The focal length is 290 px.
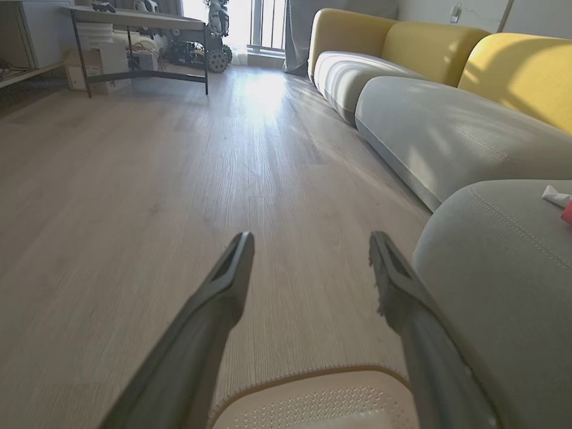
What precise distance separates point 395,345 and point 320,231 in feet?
1.32

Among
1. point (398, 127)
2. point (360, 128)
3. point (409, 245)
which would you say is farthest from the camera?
point (360, 128)

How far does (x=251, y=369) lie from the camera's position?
552 millimetres

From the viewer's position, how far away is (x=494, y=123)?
866mm

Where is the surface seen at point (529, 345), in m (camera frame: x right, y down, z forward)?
(0.333, 0.183, 0.367)

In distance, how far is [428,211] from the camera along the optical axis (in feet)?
3.52

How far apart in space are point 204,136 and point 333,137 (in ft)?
2.29

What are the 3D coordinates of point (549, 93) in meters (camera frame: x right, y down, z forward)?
(1.067, -0.493, 1.047)

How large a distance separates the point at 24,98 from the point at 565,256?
96.18 inches

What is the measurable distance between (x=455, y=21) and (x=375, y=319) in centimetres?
246.5

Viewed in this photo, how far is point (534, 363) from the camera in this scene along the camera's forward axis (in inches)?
14.06

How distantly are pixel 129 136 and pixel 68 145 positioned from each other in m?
0.24

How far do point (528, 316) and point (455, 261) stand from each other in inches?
5.98

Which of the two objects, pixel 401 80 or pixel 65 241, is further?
pixel 401 80

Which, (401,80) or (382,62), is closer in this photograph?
(401,80)

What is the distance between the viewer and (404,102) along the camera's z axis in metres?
1.19

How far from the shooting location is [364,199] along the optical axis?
3.597 ft

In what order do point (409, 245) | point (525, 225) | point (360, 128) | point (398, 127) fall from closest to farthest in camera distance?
point (525, 225)
point (409, 245)
point (398, 127)
point (360, 128)

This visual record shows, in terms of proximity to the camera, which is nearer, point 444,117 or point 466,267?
point 466,267

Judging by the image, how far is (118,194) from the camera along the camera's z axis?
1016mm

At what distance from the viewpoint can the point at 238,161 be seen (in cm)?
129.1

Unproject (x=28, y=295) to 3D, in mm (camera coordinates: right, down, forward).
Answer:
(-542, 172, 665)

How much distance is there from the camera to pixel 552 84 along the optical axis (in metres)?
1.03
